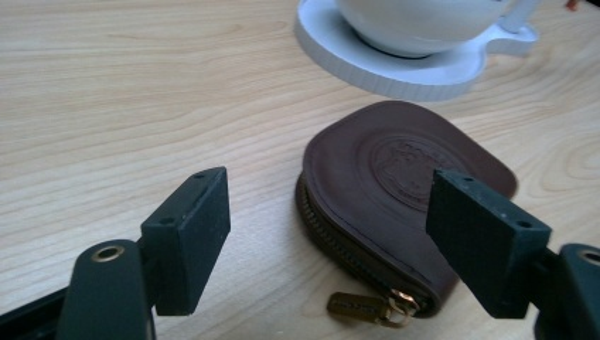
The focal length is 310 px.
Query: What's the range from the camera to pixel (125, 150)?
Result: 0.161 m.
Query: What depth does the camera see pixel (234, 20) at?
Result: 0.262 m.
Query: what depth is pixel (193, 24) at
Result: 0.247 m.
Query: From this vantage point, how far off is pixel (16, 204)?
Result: 0.134 m.
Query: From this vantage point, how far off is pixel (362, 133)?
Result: 0.153 m.
